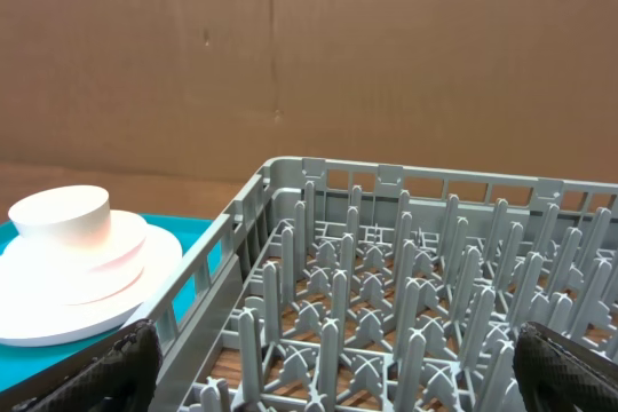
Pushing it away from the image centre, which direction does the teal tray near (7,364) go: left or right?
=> Left
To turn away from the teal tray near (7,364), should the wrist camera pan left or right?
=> Right
